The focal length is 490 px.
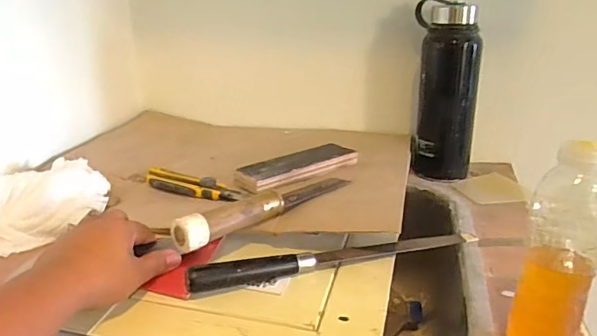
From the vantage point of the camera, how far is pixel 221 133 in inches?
35.51

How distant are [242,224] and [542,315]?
29.1cm

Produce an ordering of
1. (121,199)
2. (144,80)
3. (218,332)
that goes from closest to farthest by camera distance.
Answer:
(218,332) → (121,199) → (144,80)

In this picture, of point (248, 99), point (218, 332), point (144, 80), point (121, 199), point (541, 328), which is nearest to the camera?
point (541, 328)

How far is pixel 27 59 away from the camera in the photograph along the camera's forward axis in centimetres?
72.3

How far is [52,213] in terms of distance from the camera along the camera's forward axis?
587mm

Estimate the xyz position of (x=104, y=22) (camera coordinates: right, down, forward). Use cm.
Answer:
(-32.8, -24.7, 83.2)

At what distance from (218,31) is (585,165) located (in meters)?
0.811

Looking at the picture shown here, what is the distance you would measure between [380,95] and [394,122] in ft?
0.172

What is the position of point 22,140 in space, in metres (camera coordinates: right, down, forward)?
(-0.418, -0.042, 0.741)

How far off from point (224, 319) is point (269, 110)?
2.134ft

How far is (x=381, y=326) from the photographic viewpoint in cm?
43.1

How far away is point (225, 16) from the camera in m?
1.015

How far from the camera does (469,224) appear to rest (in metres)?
0.638

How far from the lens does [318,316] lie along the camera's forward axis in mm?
444

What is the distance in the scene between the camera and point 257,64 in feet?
3.412

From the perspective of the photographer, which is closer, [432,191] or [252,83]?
[432,191]

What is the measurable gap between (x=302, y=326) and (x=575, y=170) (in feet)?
0.828

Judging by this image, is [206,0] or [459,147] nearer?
[459,147]

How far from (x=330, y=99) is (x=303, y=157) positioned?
38.8 centimetres

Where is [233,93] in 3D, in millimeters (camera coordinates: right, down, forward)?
(-135, -155, 1023)

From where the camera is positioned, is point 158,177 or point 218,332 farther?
point 158,177

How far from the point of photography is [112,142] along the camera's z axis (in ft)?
2.669
